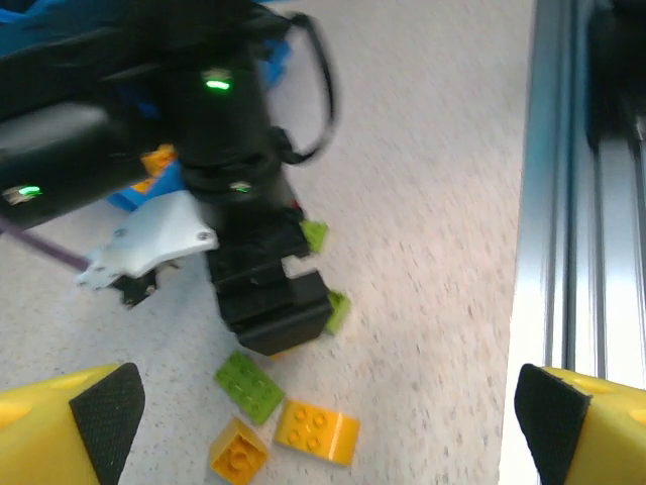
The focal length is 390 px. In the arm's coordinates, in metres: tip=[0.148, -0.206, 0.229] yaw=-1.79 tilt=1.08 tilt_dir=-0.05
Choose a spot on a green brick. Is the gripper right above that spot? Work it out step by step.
Green brick: pixel (249, 386)
Going straight down, the gripper lands at: (427, 460)
Offset right in the picture ≈ -0.139 m
Offset up in the picture ≈ 0.056 m
Picture right, in the arm's axes = (cos(yaw), sin(yaw)) = (cos(-1.79), sin(-1.79)) = (-0.217, -0.976)
Picture up, in the arm's axes = (-sin(yaw), cos(yaw)) = (0.976, -0.217)
Move = offset right * picture right + offset up * picture up = -0.139 * (-0.217, -0.976) + 0.056 * (0.976, -0.217) = (0.085, 0.124) m
New position = tip + move = (0.148, -0.206) + (0.085, 0.124) = (0.233, -0.082) m
Distance to move = sqrt(0.085^2 + 0.124^2) = 0.150 m
Lined up (within 0.02 m)? 0.150 >= 0.02, so no
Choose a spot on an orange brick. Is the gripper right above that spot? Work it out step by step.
Orange brick: pixel (317, 431)
Going straight down, the gripper lands at: (427, 460)
Offset right in the picture ≈ -0.075 m
Offset up in the picture ≈ 0.018 m
Picture right, in the arm's axes = (cos(yaw), sin(yaw)) = (cos(-1.79), sin(-1.79)) = (-0.217, -0.976)
Picture up, in the arm's axes = (-sin(yaw), cos(yaw)) = (0.976, -0.217)
Move = offset right * picture right + offset up * picture up = -0.075 * (-0.217, -0.976) + 0.018 * (0.976, -0.217) = (0.034, 0.069) m
New position = tip + move = (0.148, -0.206) + (0.034, 0.069) = (0.182, -0.137) m
Distance to move = sqrt(0.034^2 + 0.069^2) = 0.077 m
Lined up (within 0.02 m)? 0.077 >= 0.02, so no
